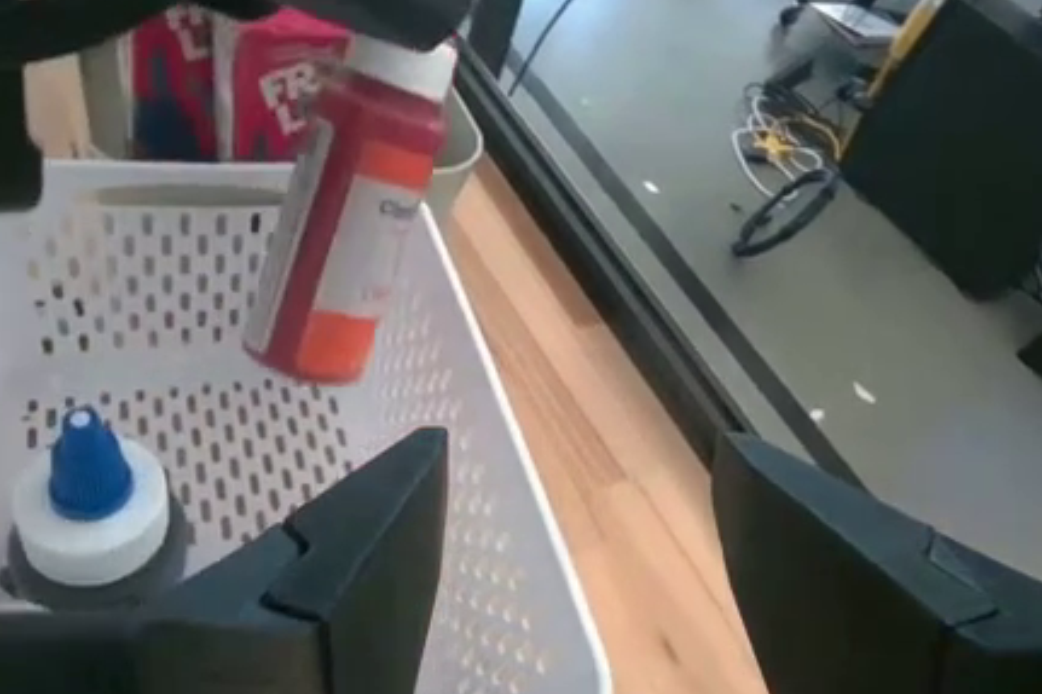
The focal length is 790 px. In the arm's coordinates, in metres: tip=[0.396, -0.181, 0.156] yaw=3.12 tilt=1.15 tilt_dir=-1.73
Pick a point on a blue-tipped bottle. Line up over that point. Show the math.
Blue-tipped bottle: pixel (85, 504)
Spot straight below the gripper: below the image
Offset right in the image ≈ -0.079 m
Offset up in the image ≈ 0.017 m
Image right, in the arm's axes = (cos(yaw), sin(yaw)) = (cos(3.12), sin(3.12)) = (-1.000, 0.022)
Image up, in the arm's axes = (-sin(yaw), cos(yaw)) = (-0.022, -1.000)
Move = offset right · image right + offset up · image up = -0.079 · (-1.000, 0.022) + 0.017 · (-0.022, -1.000) = (0.079, -0.019) m
Goal = tip + move = (0.396, -0.181) + (0.079, -0.019) = (0.475, -0.200) m
Length of the move = √(0.079² + (-0.019)²) = 0.081 m
Lined up before moving (within 0.02 m)? 0.081 ≥ 0.02, so no
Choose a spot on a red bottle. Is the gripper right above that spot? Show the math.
Red bottle: pixel (342, 209)
Spot straight below the gripper: below the image
Offset right in the image ≈ -0.045 m
Offset up in the image ≈ 0.098 m
Image right, in the arm's axes = (cos(yaw), sin(yaw)) = (cos(3.12), sin(3.12)) = (-1.000, 0.022)
Image up, in the arm's axes = (-sin(yaw), cos(yaw)) = (-0.022, -1.000)
Move = offset right · image right + offset up · image up = -0.045 · (-1.000, 0.022) + 0.098 · (-0.022, -1.000) = (0.043, -0.099) m
Goal = tip + move = (0.396, -0.181) + (0.043, -0.099) = (0.439, -0.280) m
Length of the move = √(0.043² + (-0.099)²) = 0.108 m
Lined up (within 0.02 m)? 0.108 ≥ 0.02, so no
